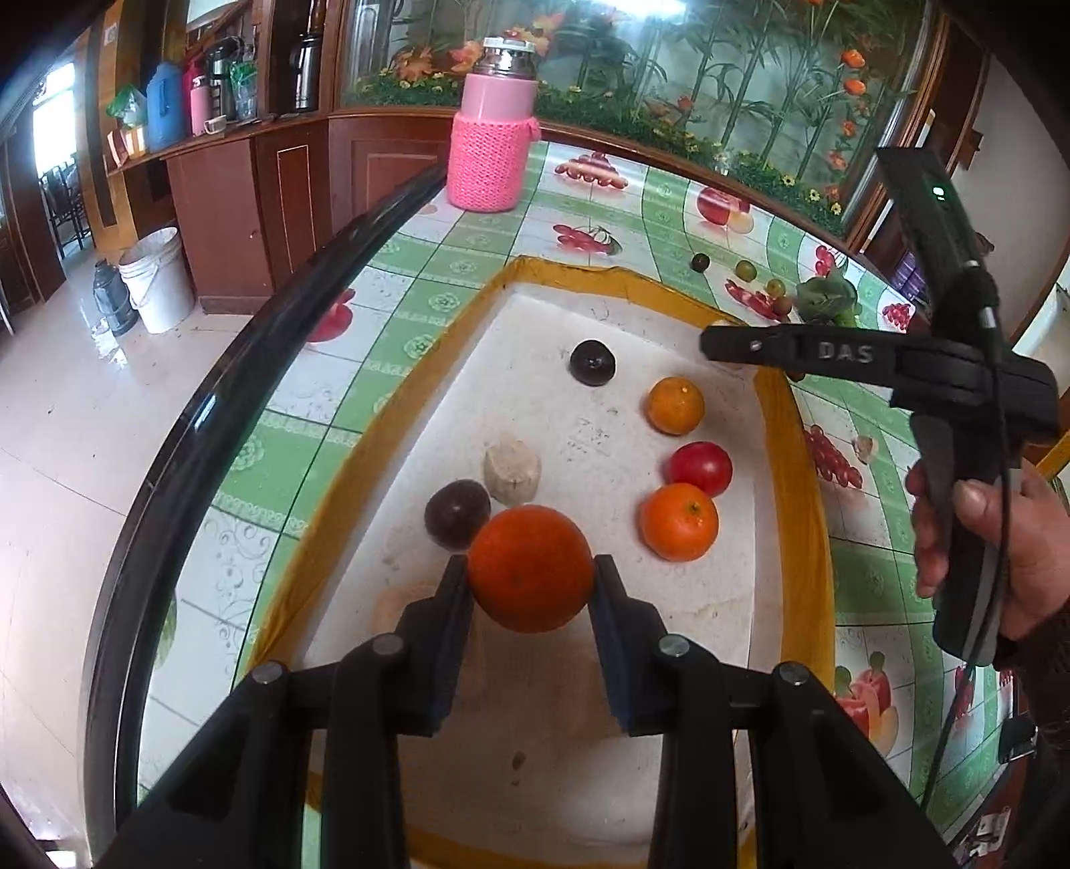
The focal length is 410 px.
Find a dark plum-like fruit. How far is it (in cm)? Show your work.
Pixel: (457, 513)
Edges: (435, 543), (478, 482)
Span in pixels = √((478 − 435)² + (543 − 482)²) = 75 px
Actual span ≈ 2.9 cm
Distance = focal length × actual span ÷ span in pixels = 410 × 2.9 ÷ 75 = 15.9 cm
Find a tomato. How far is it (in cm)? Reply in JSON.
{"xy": [701, 468], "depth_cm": 18.1}
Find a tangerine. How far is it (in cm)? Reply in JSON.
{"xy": [679, 522], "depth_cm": 16.1}
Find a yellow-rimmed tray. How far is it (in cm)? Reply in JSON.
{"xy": [800, 468], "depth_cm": 17.5}
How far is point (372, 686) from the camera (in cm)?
6.2
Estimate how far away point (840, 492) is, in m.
0.232
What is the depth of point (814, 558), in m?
0.143
